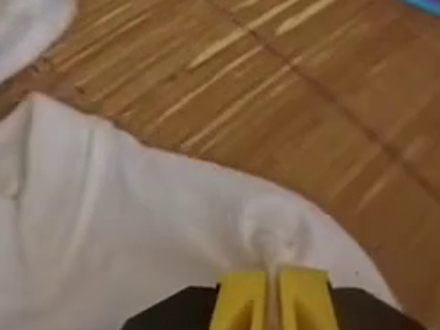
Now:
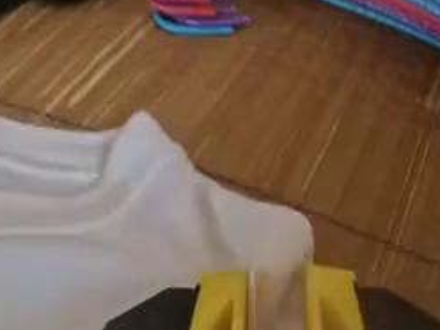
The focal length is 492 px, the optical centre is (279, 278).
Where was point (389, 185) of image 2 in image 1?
out of view
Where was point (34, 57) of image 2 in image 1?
out of view
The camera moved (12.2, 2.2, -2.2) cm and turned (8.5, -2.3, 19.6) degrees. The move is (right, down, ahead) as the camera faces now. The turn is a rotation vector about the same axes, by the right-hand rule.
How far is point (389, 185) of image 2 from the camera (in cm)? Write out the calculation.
Match in image 1: out of view, so can't triangulate
Depth by eye ≈ 31.2 cm
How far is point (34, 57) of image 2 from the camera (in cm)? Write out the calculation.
Match in image 1: out of view, so can't triangulate
Depth by eye ≈ 36.2 cm
